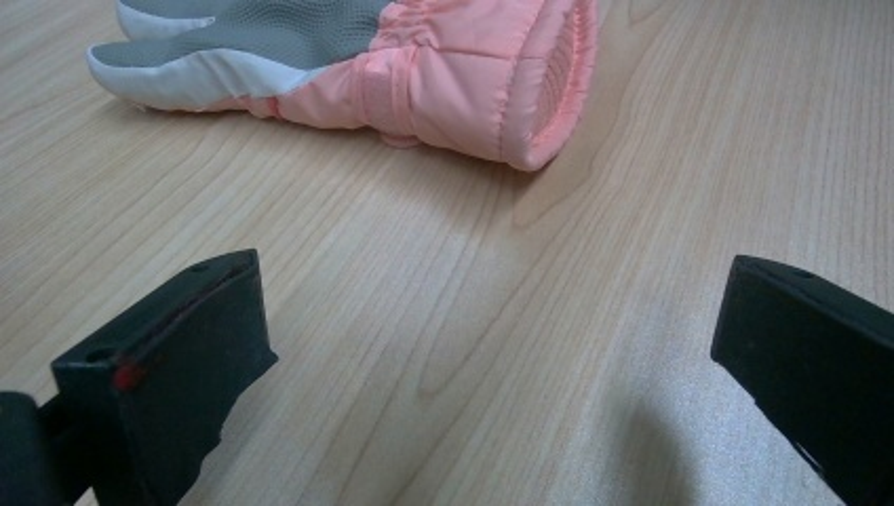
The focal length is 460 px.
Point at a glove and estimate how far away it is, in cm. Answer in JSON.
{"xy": [458, 74], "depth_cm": 13.4}
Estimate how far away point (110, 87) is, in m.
0.18
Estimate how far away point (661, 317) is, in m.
0.12
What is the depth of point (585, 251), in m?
0.14
